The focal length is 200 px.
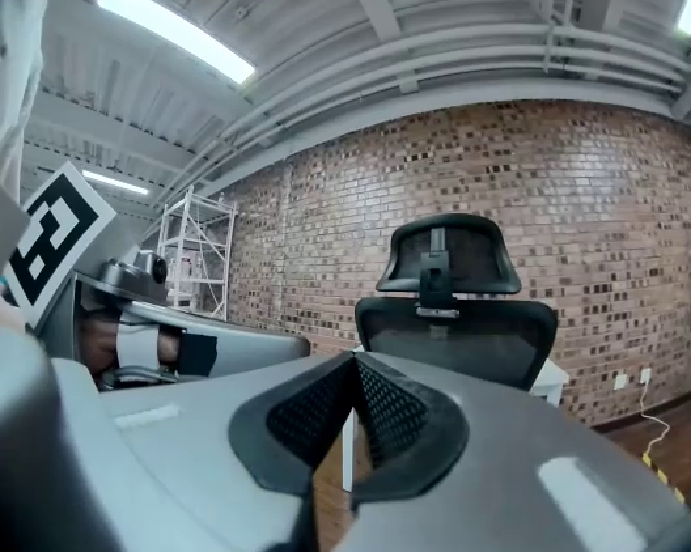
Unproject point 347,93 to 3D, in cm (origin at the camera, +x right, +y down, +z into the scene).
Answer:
(-0.4, -146.6, 121.0)

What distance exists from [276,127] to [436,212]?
1680mm

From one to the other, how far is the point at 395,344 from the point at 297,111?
6.537 ft

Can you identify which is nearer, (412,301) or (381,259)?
(412,301)

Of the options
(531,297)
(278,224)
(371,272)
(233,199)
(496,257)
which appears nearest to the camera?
(496,257)

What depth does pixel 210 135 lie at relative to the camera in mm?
2011

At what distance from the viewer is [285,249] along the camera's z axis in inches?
67.86

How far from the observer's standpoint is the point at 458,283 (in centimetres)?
36.1

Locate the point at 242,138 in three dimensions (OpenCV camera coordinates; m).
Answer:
(-1.131, -1.448, 1.698)

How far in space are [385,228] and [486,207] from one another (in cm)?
65.3

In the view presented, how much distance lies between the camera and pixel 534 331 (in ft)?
0.99

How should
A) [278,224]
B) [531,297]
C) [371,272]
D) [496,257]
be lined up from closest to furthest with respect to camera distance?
[496,257] < [531,297] < [371,272] < [278,224]

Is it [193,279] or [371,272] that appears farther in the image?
[193,279]

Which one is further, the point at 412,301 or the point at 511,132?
the point at 511,132

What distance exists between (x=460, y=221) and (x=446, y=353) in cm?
31.5

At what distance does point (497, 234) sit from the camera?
0.36 meters

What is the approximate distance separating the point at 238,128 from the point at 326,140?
943 mm

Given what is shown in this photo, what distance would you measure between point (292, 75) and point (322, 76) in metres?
0.60

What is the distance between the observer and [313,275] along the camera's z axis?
5.115 feet

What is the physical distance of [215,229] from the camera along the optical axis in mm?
2449

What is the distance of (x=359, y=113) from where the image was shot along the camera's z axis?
1407 mm

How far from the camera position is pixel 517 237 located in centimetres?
87.6

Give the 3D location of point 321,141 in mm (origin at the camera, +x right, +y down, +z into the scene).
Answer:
(-242, -1247, 1597)
